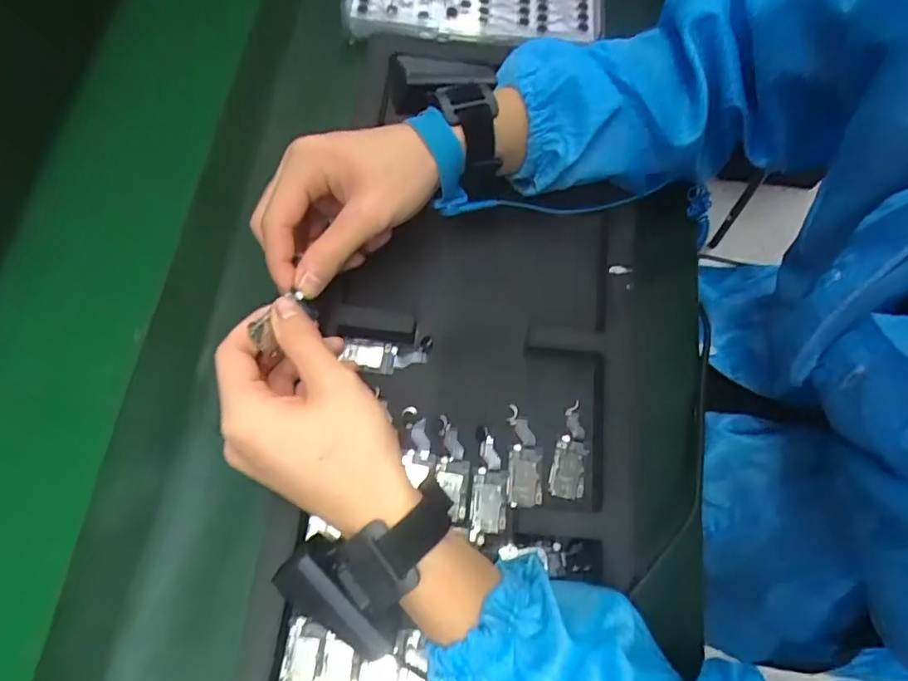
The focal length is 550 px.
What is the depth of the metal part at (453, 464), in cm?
35.5
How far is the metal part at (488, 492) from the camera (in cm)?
35.4
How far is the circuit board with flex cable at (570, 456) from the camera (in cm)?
36.2
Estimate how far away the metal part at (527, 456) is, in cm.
36.0
